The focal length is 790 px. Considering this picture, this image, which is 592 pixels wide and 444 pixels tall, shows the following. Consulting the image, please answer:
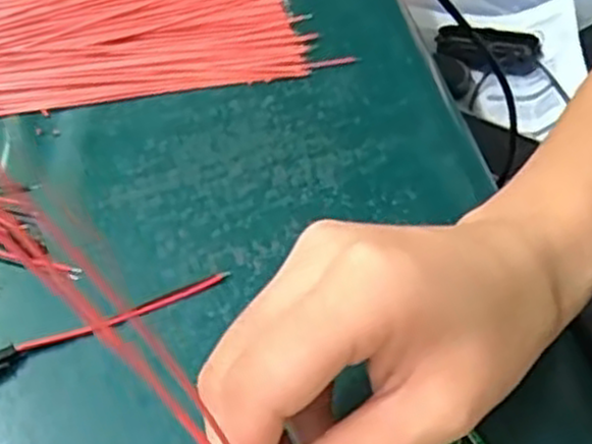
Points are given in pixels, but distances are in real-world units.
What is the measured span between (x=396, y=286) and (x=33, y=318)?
170 millimetres

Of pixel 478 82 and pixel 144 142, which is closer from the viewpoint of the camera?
pixel 144 142

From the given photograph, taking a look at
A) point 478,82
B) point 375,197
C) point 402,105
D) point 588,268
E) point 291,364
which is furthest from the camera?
point 478,82

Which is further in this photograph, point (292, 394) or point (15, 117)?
point (15, 117)

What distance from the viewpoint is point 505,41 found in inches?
36.72

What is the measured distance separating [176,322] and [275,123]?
11.6 cm

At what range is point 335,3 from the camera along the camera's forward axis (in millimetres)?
422

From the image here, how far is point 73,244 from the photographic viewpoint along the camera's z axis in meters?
0.327

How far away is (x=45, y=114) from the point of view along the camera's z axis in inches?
15.10

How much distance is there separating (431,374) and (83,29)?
292mm

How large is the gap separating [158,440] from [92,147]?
0.507 feet

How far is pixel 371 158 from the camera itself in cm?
35.3

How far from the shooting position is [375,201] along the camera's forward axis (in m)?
0.337

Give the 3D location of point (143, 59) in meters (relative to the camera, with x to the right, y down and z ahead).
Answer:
(-0.078, -0.083, 0.400)

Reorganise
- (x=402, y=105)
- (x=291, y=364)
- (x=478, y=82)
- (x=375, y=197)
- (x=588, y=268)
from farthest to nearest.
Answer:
1. (x=478, y=82)
2. (x=402, y=105)
3. (x=375, y=197)
4. (x=588, y=268)
5. (x=291, y=364)

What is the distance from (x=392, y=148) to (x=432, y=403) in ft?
0.566

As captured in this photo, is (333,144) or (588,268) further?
(333,144)

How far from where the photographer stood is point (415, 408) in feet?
0.667

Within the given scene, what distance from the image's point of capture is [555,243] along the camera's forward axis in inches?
9.58

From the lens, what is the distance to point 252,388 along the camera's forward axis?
188mm

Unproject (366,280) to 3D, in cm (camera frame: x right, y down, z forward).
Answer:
(1.7, 1.4, 19.3)

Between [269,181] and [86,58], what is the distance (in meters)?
0.128

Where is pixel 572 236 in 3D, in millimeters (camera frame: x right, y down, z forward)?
(86, 5, 249)
